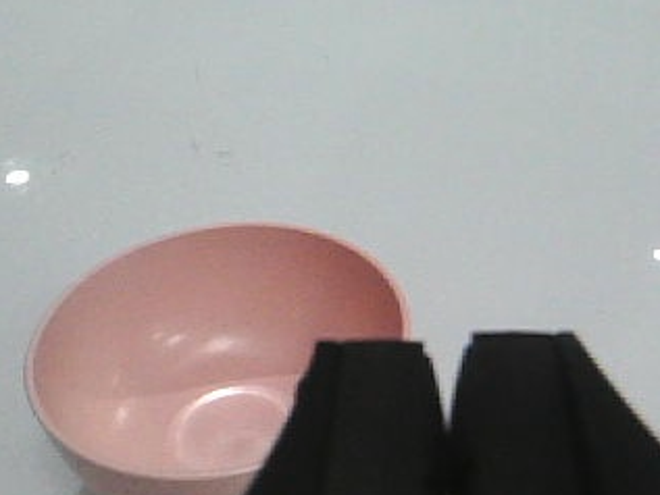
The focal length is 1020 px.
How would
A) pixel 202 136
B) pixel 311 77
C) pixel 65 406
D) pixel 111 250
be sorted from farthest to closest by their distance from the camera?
1. pixel 311 77
2. pixel 202 136
3. pixel 111 250
4. pixel 65 406

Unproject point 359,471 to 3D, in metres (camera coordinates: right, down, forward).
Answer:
(0.003, 0.019, 0.092)

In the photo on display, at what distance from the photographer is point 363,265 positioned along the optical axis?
408 millimetres

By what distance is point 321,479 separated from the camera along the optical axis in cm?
9.1

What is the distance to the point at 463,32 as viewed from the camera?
0.707m

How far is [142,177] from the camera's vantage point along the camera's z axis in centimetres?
57.5

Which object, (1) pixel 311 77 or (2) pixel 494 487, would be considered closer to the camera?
(2) pixel 494 487

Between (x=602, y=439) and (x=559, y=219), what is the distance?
0.442 meters

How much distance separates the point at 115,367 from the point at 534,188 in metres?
0.245

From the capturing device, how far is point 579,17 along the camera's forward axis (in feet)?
2.357

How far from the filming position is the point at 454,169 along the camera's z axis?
56.6cm

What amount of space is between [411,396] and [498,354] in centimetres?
1.2

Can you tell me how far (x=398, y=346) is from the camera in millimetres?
111

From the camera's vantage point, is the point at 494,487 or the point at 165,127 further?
the point at 165,127

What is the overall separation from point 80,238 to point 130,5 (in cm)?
29.3

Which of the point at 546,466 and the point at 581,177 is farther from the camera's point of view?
the point at 581,177

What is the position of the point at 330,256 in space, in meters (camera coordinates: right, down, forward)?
(0.000, 0.004, 0.420)

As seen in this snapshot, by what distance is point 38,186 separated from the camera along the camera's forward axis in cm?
57.1

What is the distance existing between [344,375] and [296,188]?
456mm

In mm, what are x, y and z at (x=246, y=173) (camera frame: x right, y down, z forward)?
(-46, -41, 572)

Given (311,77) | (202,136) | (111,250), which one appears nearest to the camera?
(111,250)

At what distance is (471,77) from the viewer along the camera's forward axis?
0.652 metres

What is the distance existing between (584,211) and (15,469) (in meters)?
0.293
